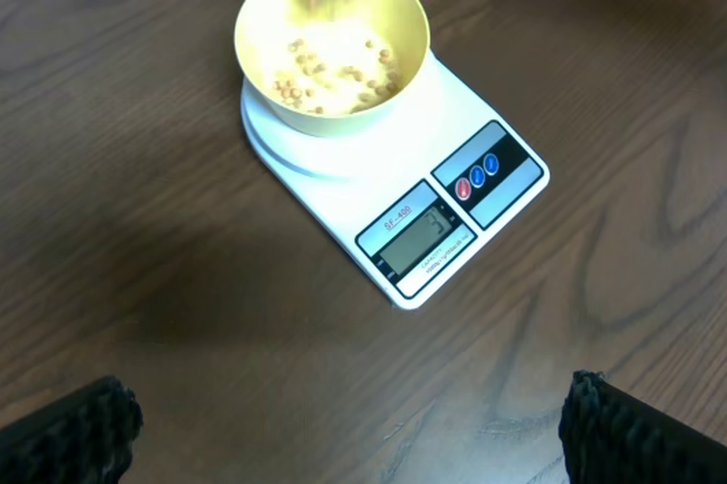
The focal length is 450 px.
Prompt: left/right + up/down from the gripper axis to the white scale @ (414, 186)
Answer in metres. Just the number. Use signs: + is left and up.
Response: [-0.043, -0.026]

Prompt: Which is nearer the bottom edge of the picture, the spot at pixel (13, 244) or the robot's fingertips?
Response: the robot's fingertips

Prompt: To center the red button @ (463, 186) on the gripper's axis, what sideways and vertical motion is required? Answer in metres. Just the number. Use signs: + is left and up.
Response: [-0.078, -0.027]

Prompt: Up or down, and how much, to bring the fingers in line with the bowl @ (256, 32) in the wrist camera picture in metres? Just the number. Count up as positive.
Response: +0.071

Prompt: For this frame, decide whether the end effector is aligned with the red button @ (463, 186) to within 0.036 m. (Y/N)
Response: N

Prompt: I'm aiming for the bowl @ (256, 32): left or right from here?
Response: left

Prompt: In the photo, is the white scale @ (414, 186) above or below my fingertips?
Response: above

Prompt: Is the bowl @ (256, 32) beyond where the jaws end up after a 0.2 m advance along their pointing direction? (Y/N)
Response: Y

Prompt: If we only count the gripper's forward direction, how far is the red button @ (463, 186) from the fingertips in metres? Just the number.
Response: 0.230

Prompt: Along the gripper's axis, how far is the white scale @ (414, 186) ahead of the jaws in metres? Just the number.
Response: 0.226

